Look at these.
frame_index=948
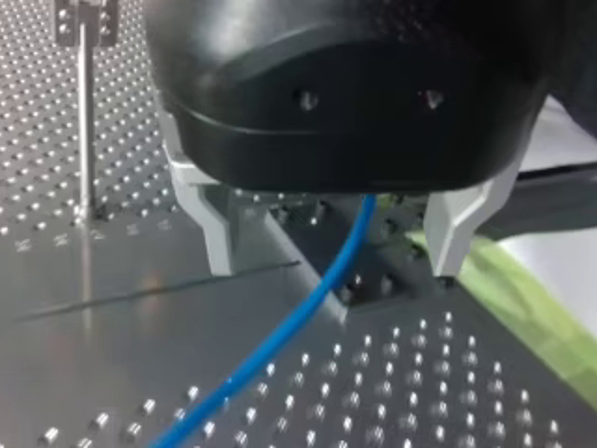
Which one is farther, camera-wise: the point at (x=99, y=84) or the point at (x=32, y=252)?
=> the point at (x=99, y=84)
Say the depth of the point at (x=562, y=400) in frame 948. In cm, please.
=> 29.8 cm
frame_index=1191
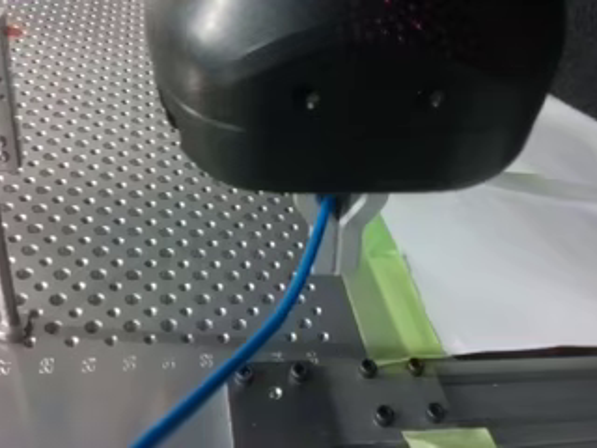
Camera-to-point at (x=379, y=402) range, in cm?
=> 30.7 cm
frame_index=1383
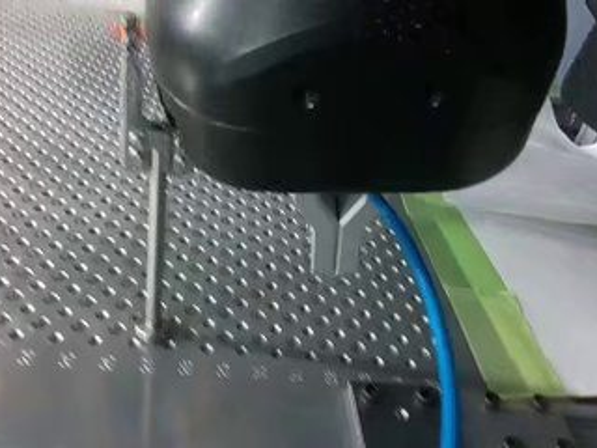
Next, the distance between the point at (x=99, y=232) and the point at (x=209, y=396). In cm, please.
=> 15.6 cm
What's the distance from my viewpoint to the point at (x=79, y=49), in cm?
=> 66.6 cm
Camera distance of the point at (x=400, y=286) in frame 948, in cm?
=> 35.0 cm
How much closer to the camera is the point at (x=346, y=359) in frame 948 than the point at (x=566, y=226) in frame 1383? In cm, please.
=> 23.8 cm
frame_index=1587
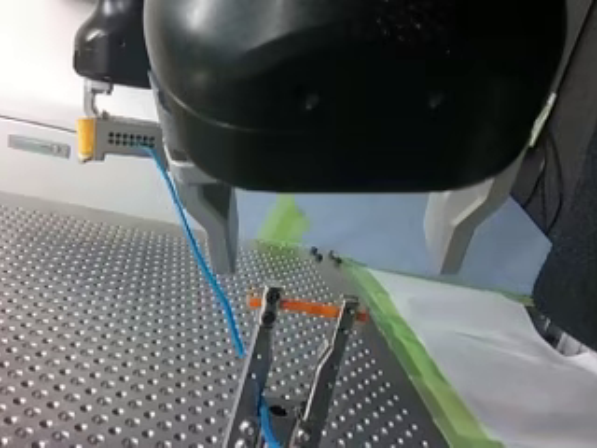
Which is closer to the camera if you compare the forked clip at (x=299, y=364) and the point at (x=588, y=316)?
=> the forked clip at (x=299, y=364)
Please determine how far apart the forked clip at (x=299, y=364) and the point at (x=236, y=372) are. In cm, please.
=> 6.4 cm
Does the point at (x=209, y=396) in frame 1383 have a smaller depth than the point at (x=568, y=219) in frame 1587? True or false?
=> true
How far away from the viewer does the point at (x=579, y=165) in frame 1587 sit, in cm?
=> 117.1 cm
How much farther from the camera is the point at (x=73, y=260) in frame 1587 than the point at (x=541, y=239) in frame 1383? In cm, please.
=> 9.5 cm
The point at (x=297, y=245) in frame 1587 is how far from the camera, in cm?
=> 86.6 cm
